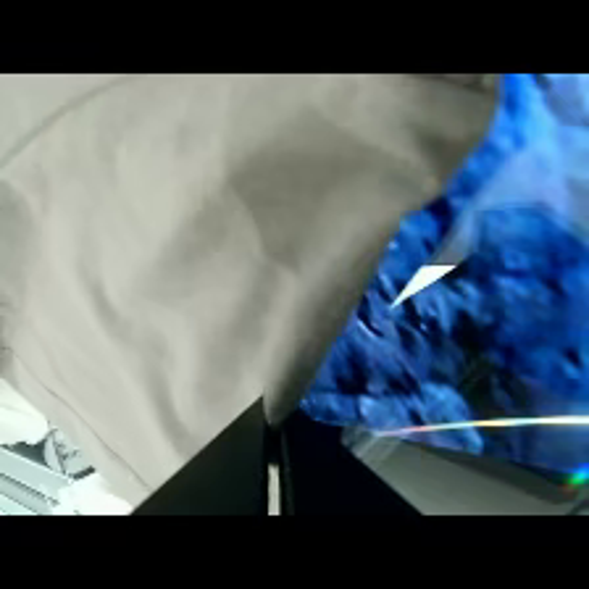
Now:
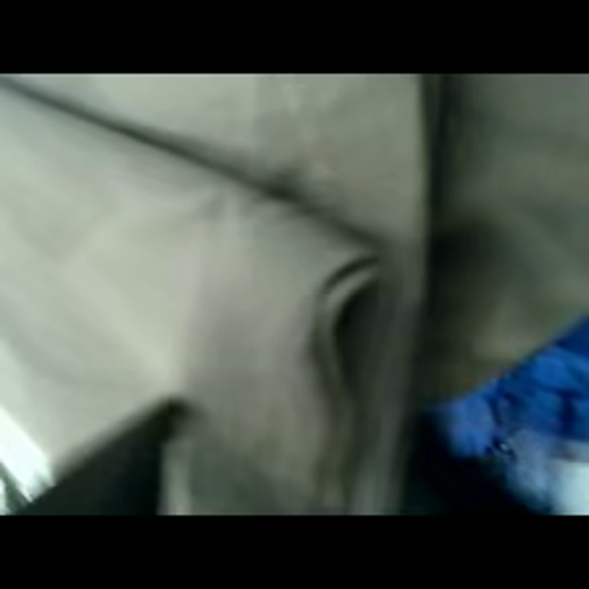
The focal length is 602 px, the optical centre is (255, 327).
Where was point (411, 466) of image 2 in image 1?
on the gripper
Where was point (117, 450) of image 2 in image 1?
on the gripper
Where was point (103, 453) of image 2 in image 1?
on the gripper
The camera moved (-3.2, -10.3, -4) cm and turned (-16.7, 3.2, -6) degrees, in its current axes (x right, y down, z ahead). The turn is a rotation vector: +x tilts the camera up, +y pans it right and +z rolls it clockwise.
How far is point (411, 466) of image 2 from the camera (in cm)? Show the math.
Same point in image 1: it moves with the camera, so can't triangulate
Depth ≈ 12.0 cm
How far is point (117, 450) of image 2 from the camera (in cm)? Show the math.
Same point in image 1: it moves with the camera, so can't triangulate
Depth ≈ 12.3 cm
